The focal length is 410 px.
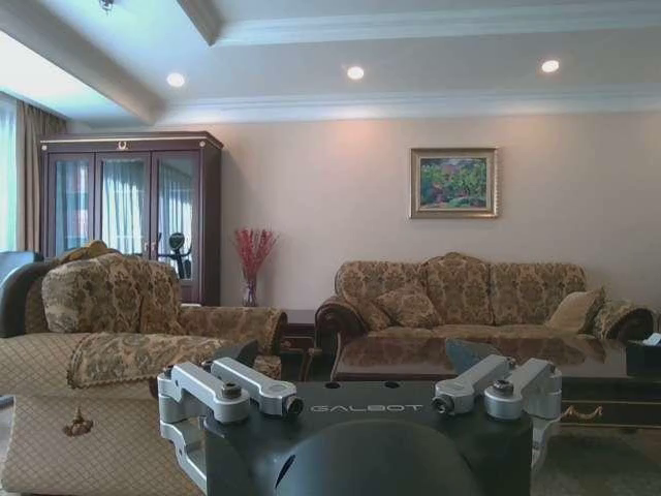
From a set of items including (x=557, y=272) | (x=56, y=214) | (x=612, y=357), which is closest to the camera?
(x=612, y=357)

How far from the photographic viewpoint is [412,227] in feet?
12.214

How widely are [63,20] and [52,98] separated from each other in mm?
990

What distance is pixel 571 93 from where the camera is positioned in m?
3.627

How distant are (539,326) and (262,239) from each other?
2.439 meters

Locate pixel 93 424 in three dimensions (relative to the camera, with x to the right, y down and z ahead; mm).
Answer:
(-850, 600, 1432)

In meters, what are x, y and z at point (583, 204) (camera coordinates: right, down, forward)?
(2.223, -0.453, 3.604)

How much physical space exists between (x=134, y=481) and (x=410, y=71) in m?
3.255

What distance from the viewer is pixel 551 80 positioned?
3441mm

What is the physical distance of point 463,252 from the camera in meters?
3.682

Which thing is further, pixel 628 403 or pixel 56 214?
pixel 56 214

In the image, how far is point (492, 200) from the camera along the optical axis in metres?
3.663

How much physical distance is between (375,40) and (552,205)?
83.48 inches

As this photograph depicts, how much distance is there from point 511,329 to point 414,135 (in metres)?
1.882

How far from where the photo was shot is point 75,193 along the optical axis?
11.955ft

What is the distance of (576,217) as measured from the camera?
3605 mm

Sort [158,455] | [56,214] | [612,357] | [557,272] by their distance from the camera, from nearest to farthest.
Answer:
[158,455] < [612,357] < [557,272] < [56,214]

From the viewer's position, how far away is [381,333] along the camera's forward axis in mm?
2818

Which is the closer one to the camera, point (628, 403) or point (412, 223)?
point (628, 403)

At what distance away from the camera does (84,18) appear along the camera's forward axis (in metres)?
2.552

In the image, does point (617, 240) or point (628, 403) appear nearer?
point (628, 403)

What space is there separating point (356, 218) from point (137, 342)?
8.403 ft

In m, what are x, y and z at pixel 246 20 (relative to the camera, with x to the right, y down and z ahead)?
(-0.601, -1.623, 2.792)
